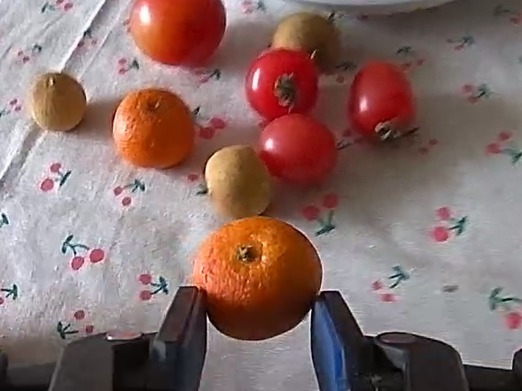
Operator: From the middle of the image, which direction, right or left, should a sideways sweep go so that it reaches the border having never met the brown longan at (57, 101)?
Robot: Right.
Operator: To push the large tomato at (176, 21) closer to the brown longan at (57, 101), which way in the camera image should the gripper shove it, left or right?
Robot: Left.
